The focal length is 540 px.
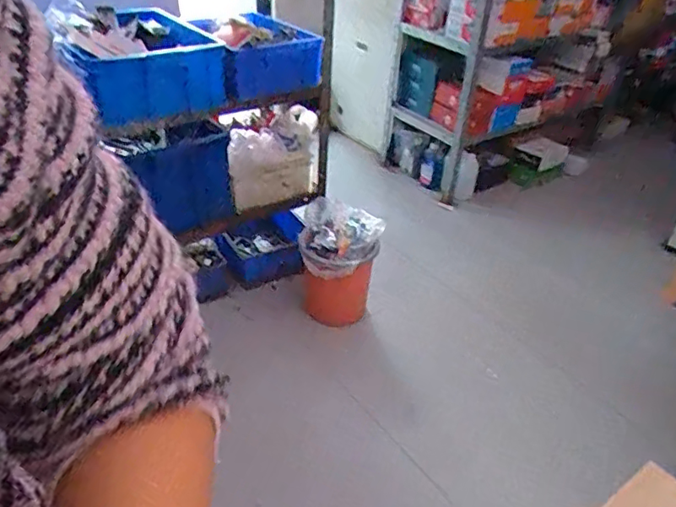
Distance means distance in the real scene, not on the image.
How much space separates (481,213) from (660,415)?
1.093 m

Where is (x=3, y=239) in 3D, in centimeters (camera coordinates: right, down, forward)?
(-10.2, -0.4, 16.7)

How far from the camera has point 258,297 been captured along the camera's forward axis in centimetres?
191.2

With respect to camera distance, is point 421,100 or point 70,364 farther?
point 421,100

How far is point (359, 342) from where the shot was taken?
176.3cm

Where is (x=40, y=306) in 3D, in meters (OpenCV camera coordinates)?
(-0.108, 0.019, 0.199)

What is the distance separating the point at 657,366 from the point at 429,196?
124.5 cm

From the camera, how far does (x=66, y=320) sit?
0.208 metres

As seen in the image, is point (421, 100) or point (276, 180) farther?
point (421, 100)

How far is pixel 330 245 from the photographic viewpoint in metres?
1.636

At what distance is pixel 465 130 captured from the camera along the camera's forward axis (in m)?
2.526

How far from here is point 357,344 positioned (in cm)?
176.7

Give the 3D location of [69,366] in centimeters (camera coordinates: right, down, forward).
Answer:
(-11.0, 4.6, 22.2)

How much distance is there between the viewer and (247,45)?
138.1 centimetres

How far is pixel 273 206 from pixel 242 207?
112 mm

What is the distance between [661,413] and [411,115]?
143.7 centimetres

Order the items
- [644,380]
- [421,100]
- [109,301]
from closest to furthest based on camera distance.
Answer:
[109,301]
[644,380]
[421,100]

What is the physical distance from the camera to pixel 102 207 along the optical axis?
225 mm

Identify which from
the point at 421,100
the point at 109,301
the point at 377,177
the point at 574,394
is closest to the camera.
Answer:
the point at 109,301

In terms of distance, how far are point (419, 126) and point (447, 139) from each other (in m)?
0.134

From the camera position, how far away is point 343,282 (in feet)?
5.598

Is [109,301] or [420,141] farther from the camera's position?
[420,141]

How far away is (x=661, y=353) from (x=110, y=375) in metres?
1.853
